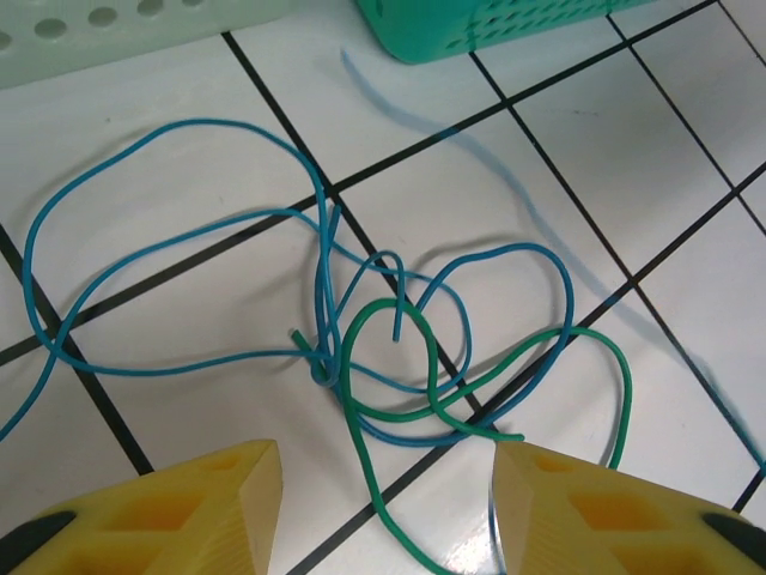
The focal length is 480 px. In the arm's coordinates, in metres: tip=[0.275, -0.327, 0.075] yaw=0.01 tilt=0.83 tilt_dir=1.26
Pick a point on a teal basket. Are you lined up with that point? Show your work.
Teal basket: pixel (421, 30)
Going straight down, the gripper lands at: (320, 456)
Error right in the picture ≈ 0.026 m
Error up in the picture ≈ 0.154 m
Picture right, in the arm's axes = (cos(yaw), sin(yaw)) = (cos(0.01), sin(0.01)) = (1.000, 0.010)
Picture up, in the arm's axes = (-sin(yaw), cos(yaw)) = (-0.010, 1.000)
Move = error right · picture right + error up · picture up = 0.026 · (1.000, 0.010) + 0.154 · (-0.010, 1.000) = (0.024, 0.154) m
Target = tip + move = (0.275, -0.327) + (0.024, 0.154) = (0.299, -0.173) m
Distance to move = √(0.024² + 0.154²) = 0.156 m
Lined up (within 0.02 m)? 0.156 ≥ 0.02, so no
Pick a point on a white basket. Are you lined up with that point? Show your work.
White basket: pixel (49, 36)
Going straight down, the gripper lands at: (320, 456)
Error right in the picture ≈ -0.093 m
Error up in the picture ≈ 0.120 m
Picture right, in the arm's axes = (cos(yaw), sin(yaw)) = (cos(0.01), sin(0.01)) = (1.000, 0.010)
Picture up, in the arm's axes = (-sin(yaw), cos(yaw)) = (-0.010, 1.000)
Move = error right · picture right + error up · picture up = -0.093 · (1.000, 0.010) + 0.120 · (-0.010, 1.000) = (-0.094, 0.119) m
Target = tip + move = (0.275, -0.327) + (-0.094, 0.119) = (0.181, -0.208) m
Distance to move = √((-0.094)² + 0.119²) = 0.152 m
Lined up (within 0.02 m)? 0.152 ≥ 0.02, so no
